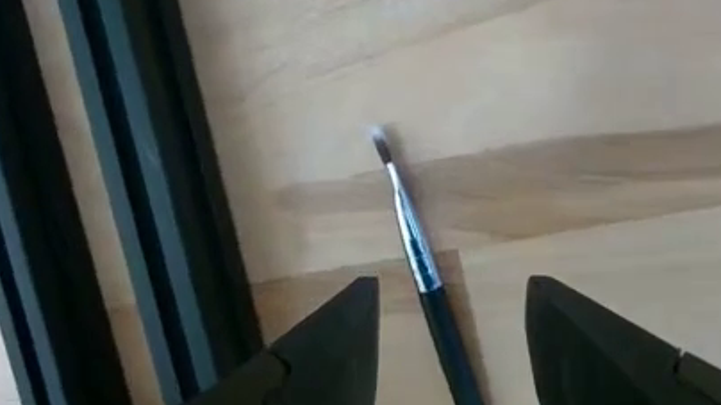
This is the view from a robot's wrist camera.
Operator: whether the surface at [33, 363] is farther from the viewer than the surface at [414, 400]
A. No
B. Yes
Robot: B
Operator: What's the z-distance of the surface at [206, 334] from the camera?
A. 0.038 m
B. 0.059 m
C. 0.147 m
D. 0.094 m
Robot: C
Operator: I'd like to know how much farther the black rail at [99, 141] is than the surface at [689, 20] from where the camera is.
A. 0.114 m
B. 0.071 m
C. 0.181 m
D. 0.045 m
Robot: D
